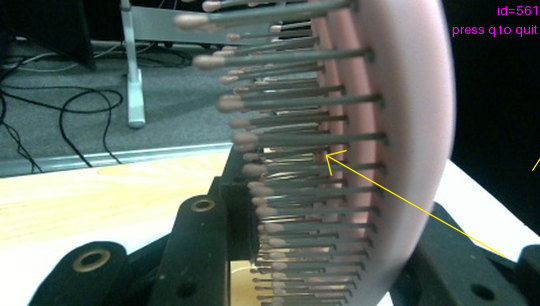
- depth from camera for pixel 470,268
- Close to 5.5 centimeters.
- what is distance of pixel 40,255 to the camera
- 21.0 centimeters.
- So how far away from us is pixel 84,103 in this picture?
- 128.6 centimeters or so.
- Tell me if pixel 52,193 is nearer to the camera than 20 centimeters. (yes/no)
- No.
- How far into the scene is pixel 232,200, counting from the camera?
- It's roughly 8.2 centimeters from the lens.
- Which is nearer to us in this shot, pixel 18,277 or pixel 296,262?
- Pixel 296,262 is in front.
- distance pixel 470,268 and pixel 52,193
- 33.7 centimeters
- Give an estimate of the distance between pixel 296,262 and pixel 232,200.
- They're about 2.5 centimeters apart.
